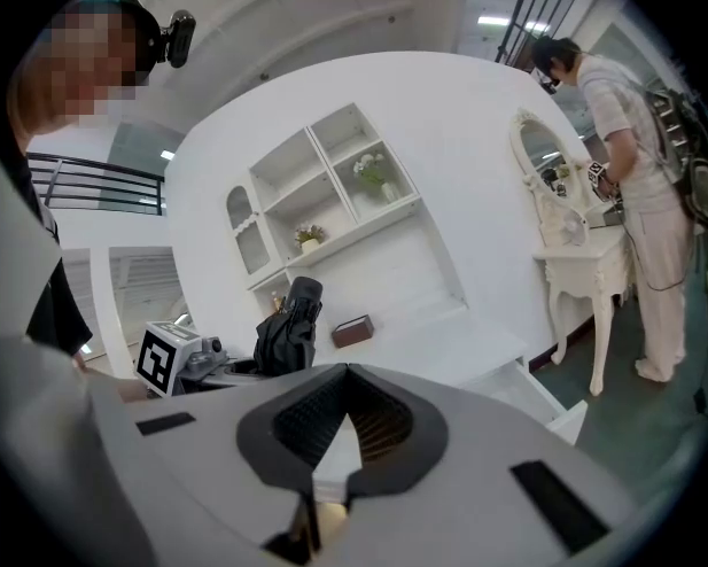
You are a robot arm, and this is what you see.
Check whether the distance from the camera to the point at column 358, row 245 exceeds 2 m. No.
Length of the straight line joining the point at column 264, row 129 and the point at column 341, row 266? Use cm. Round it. ~130 cm
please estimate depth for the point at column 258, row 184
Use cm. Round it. About 86 cm from the camera.
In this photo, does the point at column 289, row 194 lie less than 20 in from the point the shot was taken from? No.
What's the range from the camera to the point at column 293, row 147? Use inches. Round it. 32 in, roughly.
